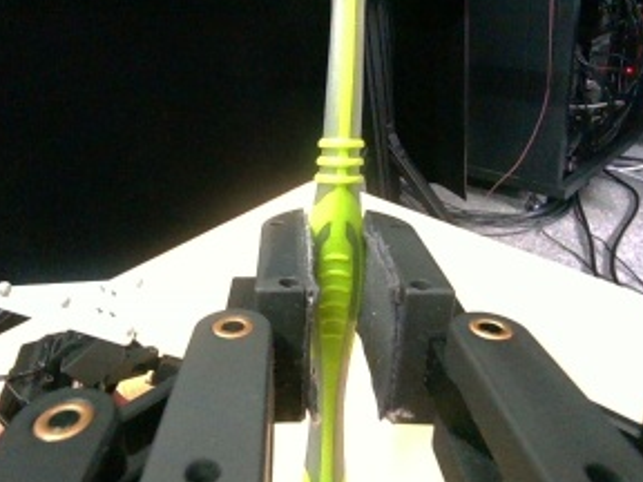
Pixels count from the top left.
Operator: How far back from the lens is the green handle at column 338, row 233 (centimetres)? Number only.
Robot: 9.7
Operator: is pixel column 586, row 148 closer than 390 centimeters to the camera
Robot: yes
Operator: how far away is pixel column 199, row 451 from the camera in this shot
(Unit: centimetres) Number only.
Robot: 4.9
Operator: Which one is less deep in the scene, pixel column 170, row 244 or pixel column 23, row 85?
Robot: pixel column 23, row 85
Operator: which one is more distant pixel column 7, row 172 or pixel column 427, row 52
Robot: pixel column 427, row 52
